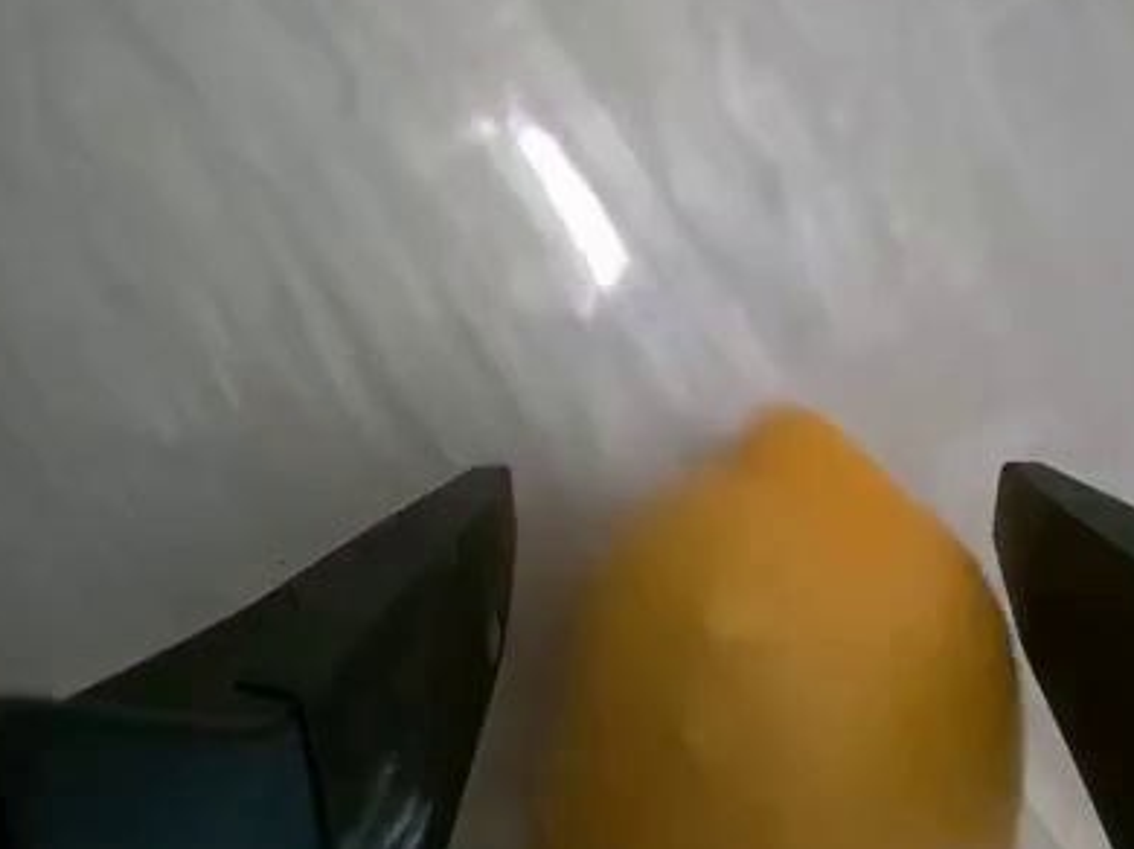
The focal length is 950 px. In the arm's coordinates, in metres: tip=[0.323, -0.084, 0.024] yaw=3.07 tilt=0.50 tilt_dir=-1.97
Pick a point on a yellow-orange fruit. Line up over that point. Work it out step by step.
Yellow-orange fruit: at (780, 649)
Spot straight below the gripper: (753, 508)
Gap right in the picture ≈ 0.000 m
Gap up in the picture ≈ -0.013 m
Picture right, in the arm's axes = (cos(yaw), sin(yaw)) = (cos(3.07), sin(3.07)) = (-0.997, 0.072)
Picture up, in the arm's axes = (-sin(yaw), cos(yaw)) = (-0.072, -0.997)
Move = gap right × picture right + gap up × picture up = 0.000 × (-0.997, 0.072) + (-0.013) × (-0.072, -0.997) = (0.001, 0.013) m
Target = tip + move = (0.323, -0.084) + (0.001, 0.013) = (0.324, -0.071) m
Length of the move = √(0.001² + 0.013²) = 0.013 m
Already lined up (within 0.02 m)? 0.013 < 0.02, so yes
